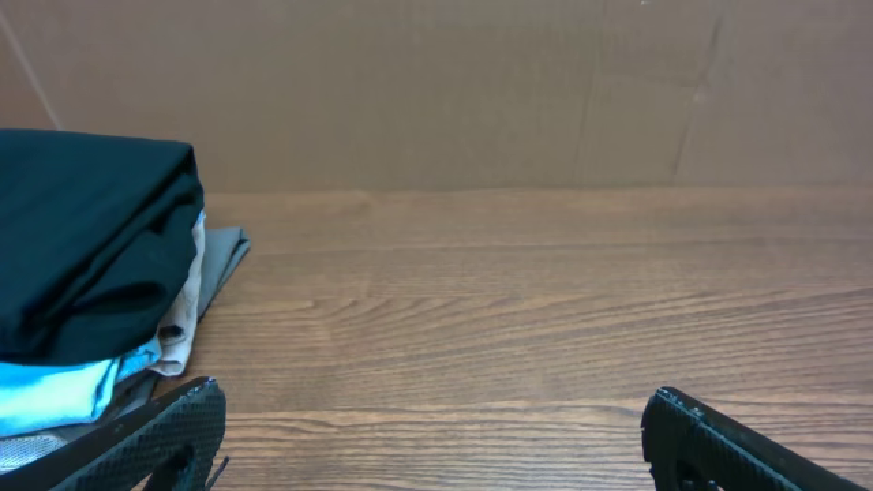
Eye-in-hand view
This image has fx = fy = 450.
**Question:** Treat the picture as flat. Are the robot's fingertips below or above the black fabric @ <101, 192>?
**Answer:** below

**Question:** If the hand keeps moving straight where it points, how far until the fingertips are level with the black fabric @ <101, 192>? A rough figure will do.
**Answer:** approx. 9in

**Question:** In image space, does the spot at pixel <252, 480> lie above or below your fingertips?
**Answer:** below

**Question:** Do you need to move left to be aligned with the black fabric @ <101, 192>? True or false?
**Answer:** true

